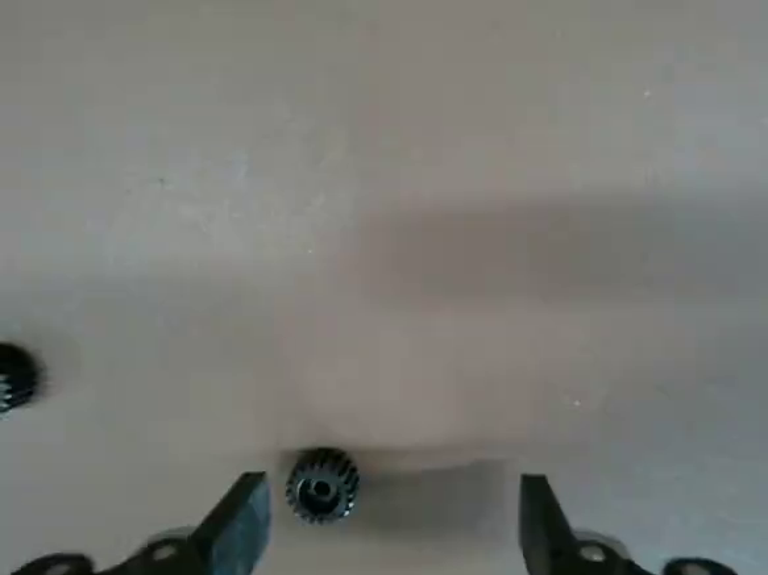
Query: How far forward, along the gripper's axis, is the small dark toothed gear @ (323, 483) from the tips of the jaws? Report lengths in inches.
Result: Around 0.2 inches.
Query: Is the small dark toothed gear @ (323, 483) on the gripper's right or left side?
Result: Left.
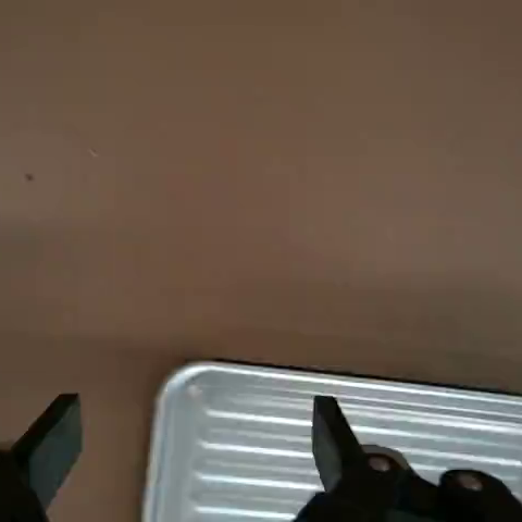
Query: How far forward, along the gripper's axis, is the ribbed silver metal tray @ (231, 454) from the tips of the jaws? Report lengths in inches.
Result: Around 3.4 inches.
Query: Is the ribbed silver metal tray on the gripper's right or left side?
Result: Right.
